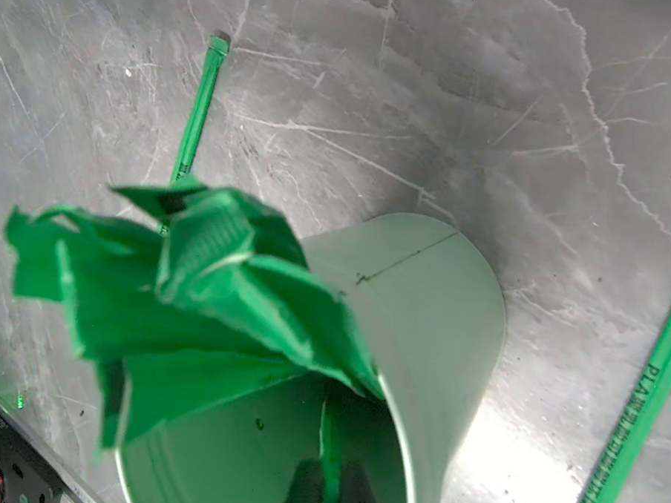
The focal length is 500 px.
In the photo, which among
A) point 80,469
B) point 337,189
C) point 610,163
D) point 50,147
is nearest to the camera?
point 610,163

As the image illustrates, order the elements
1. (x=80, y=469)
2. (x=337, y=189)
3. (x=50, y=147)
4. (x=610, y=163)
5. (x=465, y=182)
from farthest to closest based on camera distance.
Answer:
(x=80, y=469) → (x=50, y=147) → (x=337, y=189) → (x=465, y=182) → (x=610, y=163)

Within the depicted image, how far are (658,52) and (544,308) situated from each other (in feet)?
0.393

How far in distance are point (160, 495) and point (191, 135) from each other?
21.5cm

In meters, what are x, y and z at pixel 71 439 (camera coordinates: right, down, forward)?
(-0.220, 0.144, 0.423)

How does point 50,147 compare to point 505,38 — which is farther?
point 50,147

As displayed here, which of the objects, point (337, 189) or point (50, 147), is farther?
point (50, 147)

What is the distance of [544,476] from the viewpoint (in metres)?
0.267

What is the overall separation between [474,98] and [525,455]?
0.172 meters

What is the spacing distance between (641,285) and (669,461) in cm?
7.6

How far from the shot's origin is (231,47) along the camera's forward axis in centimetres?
30.7

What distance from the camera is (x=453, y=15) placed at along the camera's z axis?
0.825 feet

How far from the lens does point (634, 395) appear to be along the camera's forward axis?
9.54 inches

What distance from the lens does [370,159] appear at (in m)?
0.280

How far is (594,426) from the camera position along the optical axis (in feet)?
0.832

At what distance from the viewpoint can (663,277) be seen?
23.2 cm

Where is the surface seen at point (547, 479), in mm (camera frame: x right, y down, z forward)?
(106, 105, 266)

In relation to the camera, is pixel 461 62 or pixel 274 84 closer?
pixel 461 62

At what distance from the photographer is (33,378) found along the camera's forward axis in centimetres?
43.5

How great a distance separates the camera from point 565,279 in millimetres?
249

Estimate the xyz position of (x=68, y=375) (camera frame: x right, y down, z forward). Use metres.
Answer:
(-0.221, 0.094, 0.414)

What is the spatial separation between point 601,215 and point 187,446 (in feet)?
0.669

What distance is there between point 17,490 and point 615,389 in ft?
1.548
